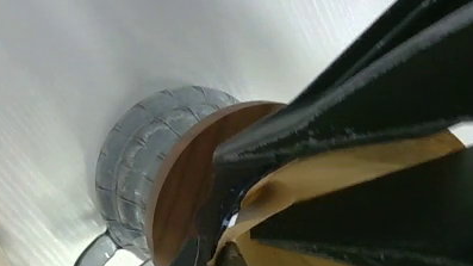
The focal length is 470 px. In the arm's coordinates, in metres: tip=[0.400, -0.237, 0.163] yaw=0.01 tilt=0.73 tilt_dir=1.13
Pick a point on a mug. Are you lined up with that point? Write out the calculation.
Mug: at (142, 161)
Spot straight below the gripper: (179, 222)
Gap right in the picture: about 0.000 m
Gap up in the picture: about 0.014 m
Picture right, in the arm's axes = (cos(yaw), sin(yaw)) = (cos(0.01), sin(0.01)) = (1.000, 0.010)
Picture up, in the arm's axes = (-sin(yaw), cos(yaw)) = (-0.010, 1.000)
Move = gap right * picture right + gap up * picture up = 0.000 * (1.000, 0.010) + 0.014 * (-0.010, 1.000) = (0.000, 0.014) m
New position = tip + move = (0.400, -0.237) + (0.000, 0.014) = (0.400, -0.223) m
Distance to move = sqrt(0.000^2 + 0.014^2) = 0.014 m
Lined up (within 0.02 m)? 0.014 < 0.02, so yes
